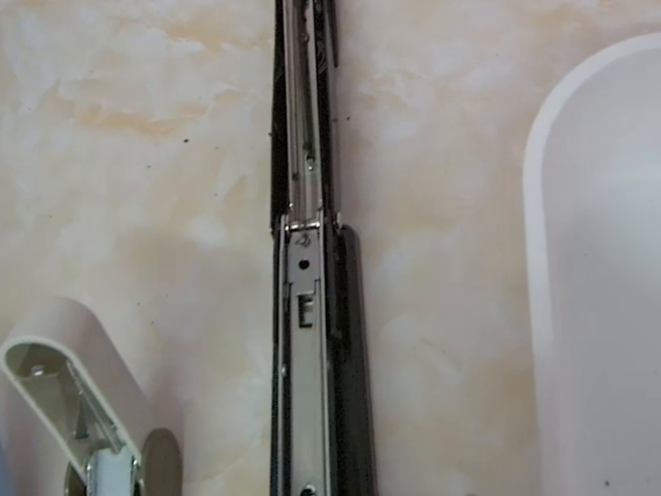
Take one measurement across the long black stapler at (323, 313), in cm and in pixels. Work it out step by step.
Actual size ≈ 3.1 cm
Opposite edges: (272, 313), (361, 313)
Size in the image = 361 - 272 = 89 px
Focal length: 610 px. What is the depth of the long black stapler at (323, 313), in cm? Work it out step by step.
Depth = focal length × actual size / size in the image = 610 × 3.1 / 89 = 21.2 cm
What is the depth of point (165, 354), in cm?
23.2
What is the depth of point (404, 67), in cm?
27.4
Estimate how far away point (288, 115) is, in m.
0.238
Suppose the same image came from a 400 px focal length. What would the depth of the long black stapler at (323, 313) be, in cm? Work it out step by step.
Depth = focal length × actual size / size in the image = 400 × 3.1 / 89 = 13.9 cm
